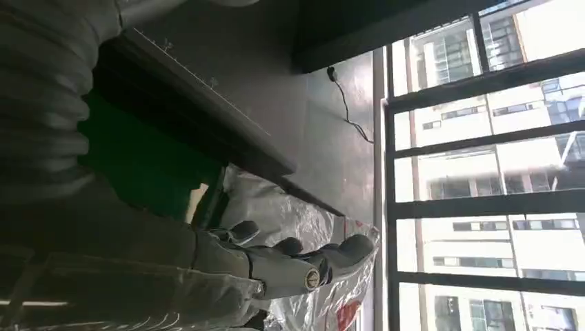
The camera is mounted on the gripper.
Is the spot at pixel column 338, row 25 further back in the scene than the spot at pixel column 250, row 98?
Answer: Yes.
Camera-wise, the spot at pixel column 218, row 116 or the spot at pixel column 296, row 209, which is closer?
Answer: The spot at pixel column 218, row 116.
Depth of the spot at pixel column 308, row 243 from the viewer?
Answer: 0.415 metres.
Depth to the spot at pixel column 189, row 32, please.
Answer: 0.249 metres.
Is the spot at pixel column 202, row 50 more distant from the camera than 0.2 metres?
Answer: Yes.
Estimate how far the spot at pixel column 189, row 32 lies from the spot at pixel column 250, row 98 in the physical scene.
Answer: 0.086 metres.
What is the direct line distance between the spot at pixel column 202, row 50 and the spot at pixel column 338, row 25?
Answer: 0.184 metres.
